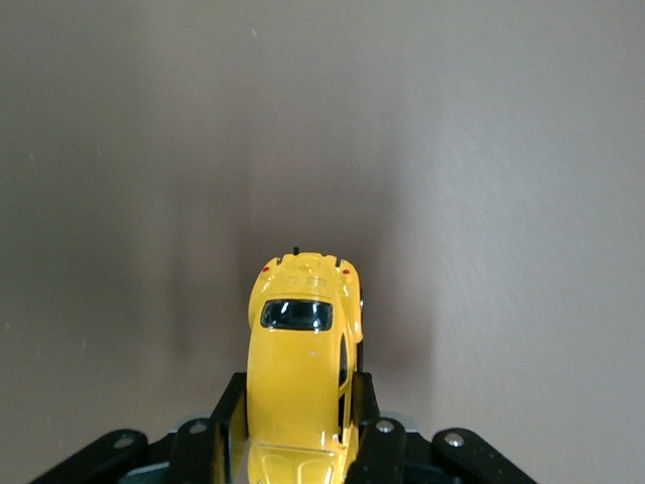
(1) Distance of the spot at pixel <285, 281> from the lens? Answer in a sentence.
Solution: The spot at pixel <285, 281> sits about 14.1 cm away.
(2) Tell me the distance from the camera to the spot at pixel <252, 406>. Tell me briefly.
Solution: 13.7 cm or so.
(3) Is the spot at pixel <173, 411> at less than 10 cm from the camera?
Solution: no
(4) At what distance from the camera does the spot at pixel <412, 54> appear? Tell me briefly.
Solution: Roughly 16.1 cm.
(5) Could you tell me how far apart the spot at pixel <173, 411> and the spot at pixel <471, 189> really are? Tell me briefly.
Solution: Close to 17.3 cm.
